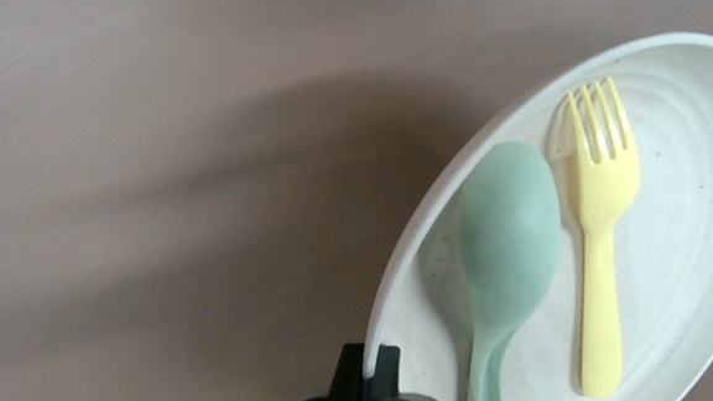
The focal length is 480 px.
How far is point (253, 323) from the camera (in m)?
0.256
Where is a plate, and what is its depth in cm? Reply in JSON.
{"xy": [706, 110], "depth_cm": 17.4}
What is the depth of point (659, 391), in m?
0.223
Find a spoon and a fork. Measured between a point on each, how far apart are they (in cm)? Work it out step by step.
Spoon: at (510, 217), depth ≈ 15.3 cm
Fork: at (609, 166), depth ≈ 16.6 cm
Gap in the image plane ≈ 4.2 cm
Depth gap = 16.6 − 15.3 = 1.3 cm
Total distance = √(gap in the image plane² + depth gap²) = √(4.2² + 1.3²) = 4.4 cm
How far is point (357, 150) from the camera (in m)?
0.239
